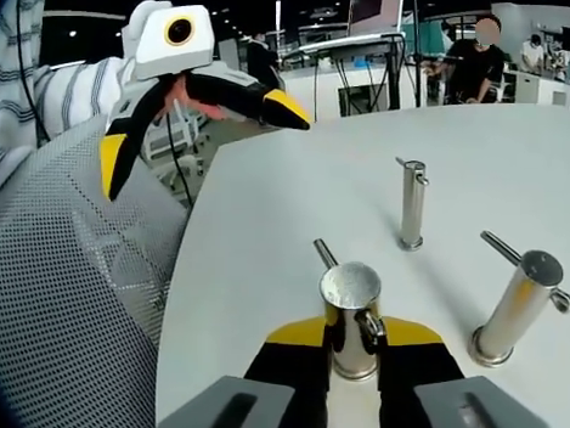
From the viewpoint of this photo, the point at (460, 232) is 0.162 m away.
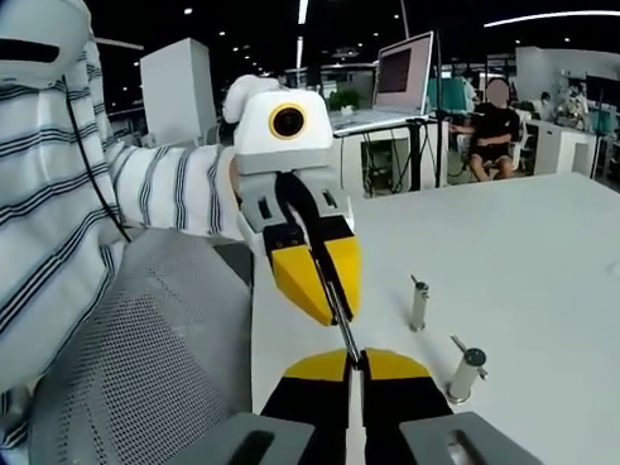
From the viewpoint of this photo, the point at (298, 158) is 0.198 m away.
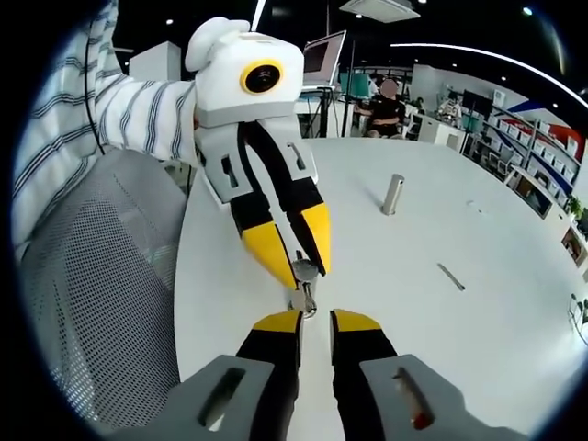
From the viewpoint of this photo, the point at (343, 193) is 0.332 m away.
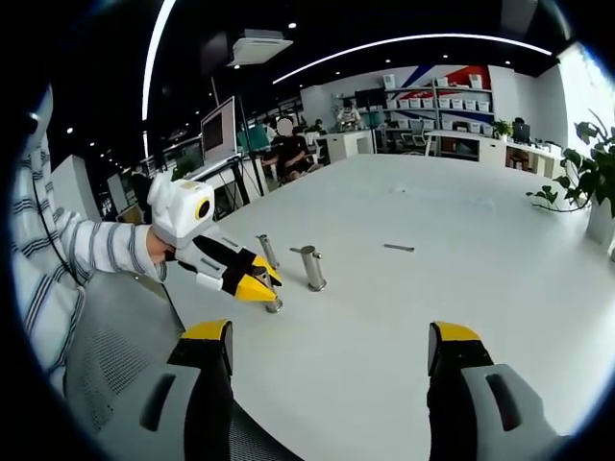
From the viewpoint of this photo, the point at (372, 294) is 0.253 m away.
